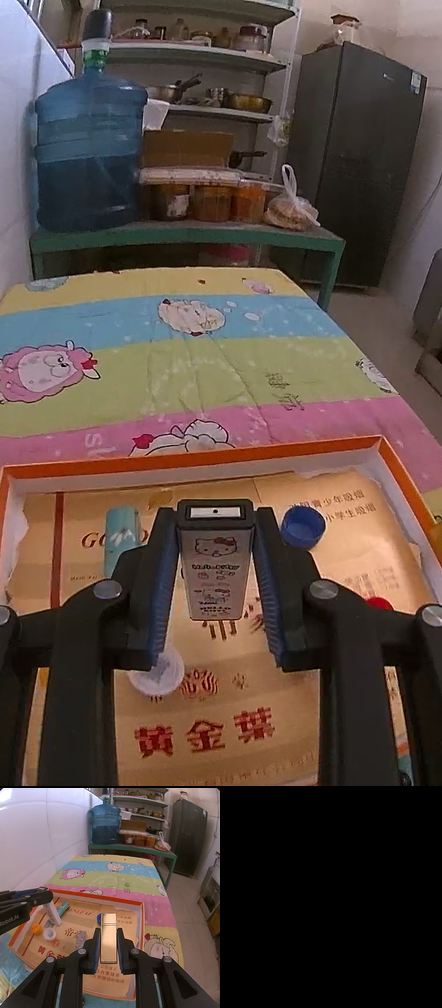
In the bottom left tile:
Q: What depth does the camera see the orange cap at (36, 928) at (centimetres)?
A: Estimated at 21.1 centimetres.
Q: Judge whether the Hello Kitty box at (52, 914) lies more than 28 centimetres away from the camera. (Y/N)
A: N.
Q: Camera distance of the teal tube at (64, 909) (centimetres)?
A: Maybe 27.0 centimetres.
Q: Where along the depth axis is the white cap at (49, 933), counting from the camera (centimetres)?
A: About 20.9 centimetres from the camera.
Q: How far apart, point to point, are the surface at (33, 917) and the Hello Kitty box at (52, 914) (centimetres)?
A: Around 15.1 centimetres, point to point.
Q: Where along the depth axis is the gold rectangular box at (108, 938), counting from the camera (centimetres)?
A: Approximately 10.8 centimetres.
